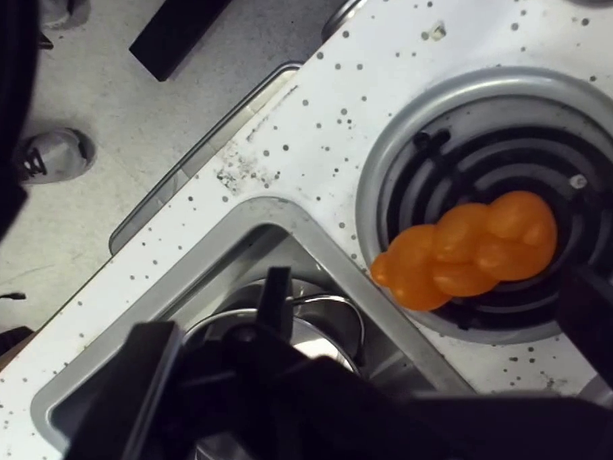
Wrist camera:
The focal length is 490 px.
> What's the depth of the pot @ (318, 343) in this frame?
286 mm.
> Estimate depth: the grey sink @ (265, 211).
262 mm.
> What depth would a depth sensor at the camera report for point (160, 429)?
88 mm.
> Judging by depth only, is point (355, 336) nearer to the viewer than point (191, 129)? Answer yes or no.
Yes.
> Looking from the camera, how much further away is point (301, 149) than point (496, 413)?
158 mm.
